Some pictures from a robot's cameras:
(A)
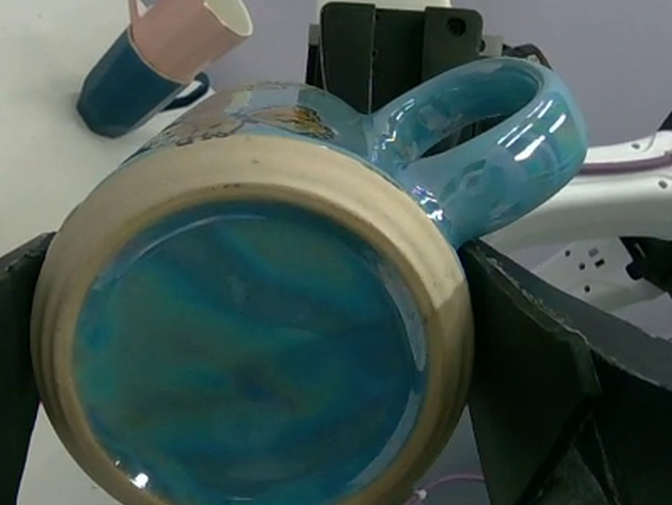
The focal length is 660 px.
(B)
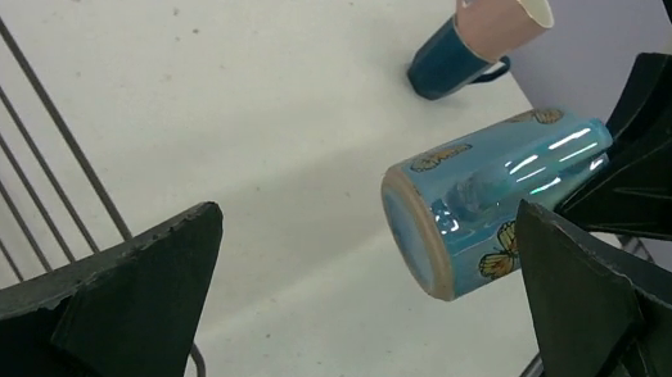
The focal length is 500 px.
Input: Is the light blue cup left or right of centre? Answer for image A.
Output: left
